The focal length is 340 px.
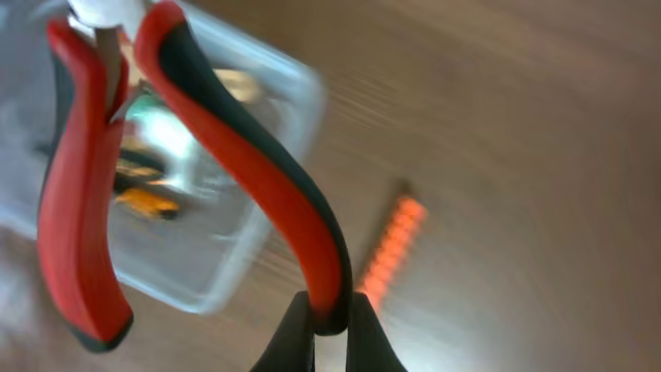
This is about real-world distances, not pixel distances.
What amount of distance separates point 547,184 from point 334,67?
224 millimetres

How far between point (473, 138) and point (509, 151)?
0.114 feet

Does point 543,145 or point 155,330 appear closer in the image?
point 543,145

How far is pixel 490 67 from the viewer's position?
0.30 m

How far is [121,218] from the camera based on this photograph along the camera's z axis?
335 millimetres

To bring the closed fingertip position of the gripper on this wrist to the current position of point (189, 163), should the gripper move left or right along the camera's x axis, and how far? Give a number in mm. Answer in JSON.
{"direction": "left", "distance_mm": 132}

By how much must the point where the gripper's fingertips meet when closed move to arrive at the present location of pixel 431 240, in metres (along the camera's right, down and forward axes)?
(0.098, 0.018, 0.221)

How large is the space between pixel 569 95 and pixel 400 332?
0.27 meters

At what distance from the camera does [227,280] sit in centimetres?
33.2

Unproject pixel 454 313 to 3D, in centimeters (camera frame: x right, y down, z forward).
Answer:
(12.2, 12.3, 31.9)

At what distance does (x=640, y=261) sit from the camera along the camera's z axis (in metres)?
0.30

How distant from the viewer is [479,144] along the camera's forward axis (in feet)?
1.01

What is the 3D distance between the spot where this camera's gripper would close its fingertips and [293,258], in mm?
237

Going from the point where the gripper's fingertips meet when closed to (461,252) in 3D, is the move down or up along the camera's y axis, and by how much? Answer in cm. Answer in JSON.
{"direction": "down", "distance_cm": 2.9}

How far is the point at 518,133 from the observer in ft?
1.00

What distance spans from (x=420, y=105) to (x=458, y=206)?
3.91 inches

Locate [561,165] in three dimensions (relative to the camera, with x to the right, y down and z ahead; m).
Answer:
(0.214, -0.017, 0.304)

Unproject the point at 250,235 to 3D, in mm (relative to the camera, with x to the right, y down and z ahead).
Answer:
(-75, 49, 328)

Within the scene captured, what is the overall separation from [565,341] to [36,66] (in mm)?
579

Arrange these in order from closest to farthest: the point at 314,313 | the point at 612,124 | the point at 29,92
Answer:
the point at 314,313 < the point at 612,124 < the point at 29,92

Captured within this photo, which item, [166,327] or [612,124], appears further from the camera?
[166,327]

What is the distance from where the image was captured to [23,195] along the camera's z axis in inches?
13.43

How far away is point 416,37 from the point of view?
1.000ft

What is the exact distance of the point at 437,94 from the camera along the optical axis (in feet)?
1.01

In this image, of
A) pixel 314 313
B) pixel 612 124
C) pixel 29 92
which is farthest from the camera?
pixel 29 92

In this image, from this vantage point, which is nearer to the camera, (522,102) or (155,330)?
(522,102)

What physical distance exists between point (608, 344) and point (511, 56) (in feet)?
0.93
